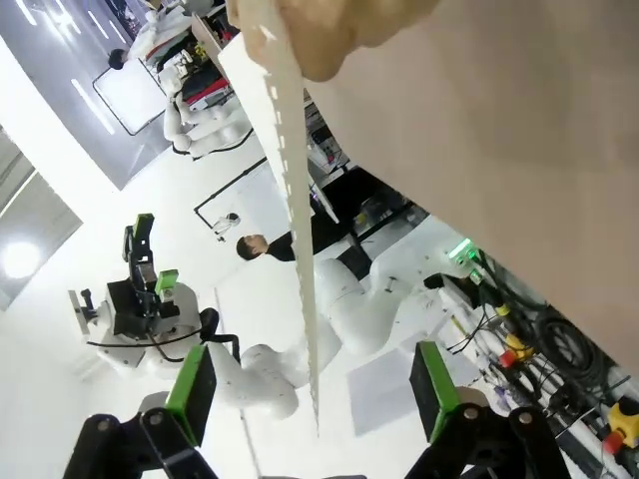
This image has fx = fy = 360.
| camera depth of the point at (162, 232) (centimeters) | 306 |
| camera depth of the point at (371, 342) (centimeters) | 72 |
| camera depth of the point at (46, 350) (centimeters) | 301 |
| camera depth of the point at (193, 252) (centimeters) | 311 |
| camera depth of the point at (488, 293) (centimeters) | 71 |
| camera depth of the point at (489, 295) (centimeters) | 71 |
